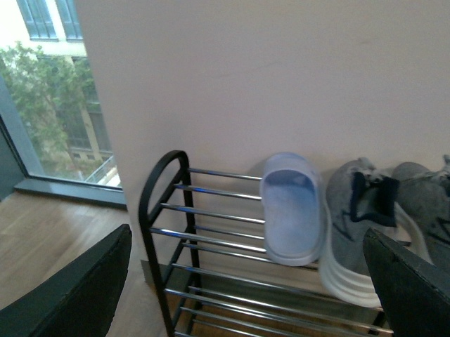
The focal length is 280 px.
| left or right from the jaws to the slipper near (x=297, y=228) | right |
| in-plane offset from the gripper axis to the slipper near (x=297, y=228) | right by 0.099 meters, down by 0.212 meters |
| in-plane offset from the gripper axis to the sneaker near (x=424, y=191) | right by 0.240 meters, down by 0.125 meters |
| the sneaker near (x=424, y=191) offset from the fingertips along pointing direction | 0.214 meters |
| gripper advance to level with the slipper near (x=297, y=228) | 0.243 meters |
